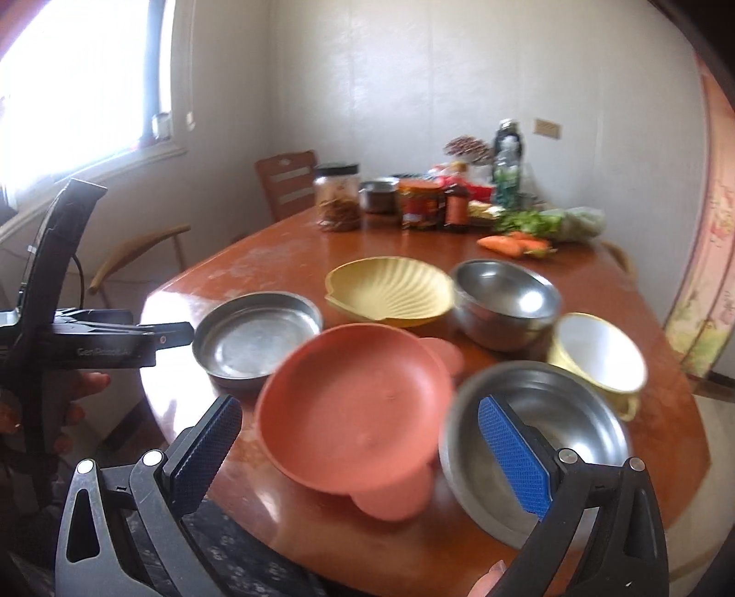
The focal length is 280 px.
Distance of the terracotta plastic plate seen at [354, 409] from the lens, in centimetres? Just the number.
21.0
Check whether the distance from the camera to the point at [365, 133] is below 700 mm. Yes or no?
No.
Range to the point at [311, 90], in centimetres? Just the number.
112.2
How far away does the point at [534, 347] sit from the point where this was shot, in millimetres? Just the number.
266
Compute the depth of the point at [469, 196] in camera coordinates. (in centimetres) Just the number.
51.3
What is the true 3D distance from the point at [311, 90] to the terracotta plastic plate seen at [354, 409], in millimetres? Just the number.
1559
